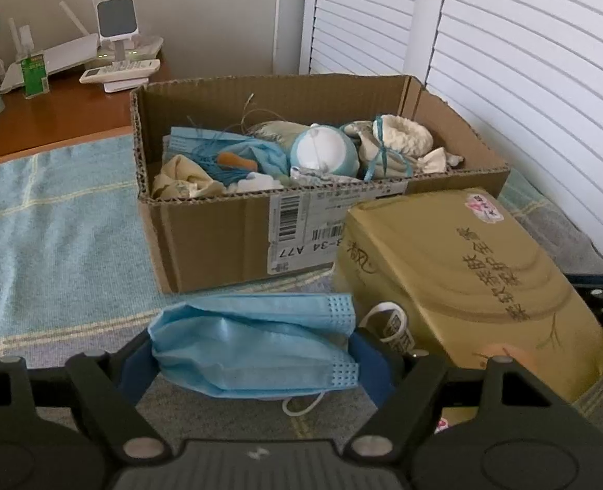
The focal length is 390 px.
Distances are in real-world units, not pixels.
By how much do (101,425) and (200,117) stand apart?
23.9 centimetres

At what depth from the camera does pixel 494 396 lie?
2.93 inches

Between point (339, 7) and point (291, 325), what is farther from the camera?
point (339, 7)

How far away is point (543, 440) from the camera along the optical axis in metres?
0.054

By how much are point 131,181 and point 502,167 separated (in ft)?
0.869

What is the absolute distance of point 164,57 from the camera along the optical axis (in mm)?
693

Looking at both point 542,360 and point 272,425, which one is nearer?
point 542,360

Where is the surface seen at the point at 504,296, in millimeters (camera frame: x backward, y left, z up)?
(-147, -87, -21)

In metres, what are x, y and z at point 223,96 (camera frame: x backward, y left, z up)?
(-0.259, 0.054, 0.107)

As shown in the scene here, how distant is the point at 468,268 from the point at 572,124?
0.263 metres

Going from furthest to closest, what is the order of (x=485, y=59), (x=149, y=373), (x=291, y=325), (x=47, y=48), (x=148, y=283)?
(x=47, y=48), (x=485, y=59), (x=148, y=283), (x=291, y=325), (x=149, y=373)

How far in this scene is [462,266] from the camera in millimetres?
158

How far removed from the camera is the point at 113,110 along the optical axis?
1.555 feet

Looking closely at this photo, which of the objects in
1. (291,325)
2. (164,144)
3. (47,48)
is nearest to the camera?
(291,325)

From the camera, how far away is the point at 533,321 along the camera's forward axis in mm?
139

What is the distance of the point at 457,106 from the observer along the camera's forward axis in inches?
16.95

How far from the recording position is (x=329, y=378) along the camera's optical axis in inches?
5.24

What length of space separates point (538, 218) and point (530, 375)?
25.4 centimetres

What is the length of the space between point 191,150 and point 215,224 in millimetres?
81

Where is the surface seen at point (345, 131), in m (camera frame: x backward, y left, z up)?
(-0.269, -0.033, 0.081)

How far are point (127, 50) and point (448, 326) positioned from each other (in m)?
0.683

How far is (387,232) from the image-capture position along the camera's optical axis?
17.0cm

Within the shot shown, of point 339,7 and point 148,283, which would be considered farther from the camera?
point 339,7
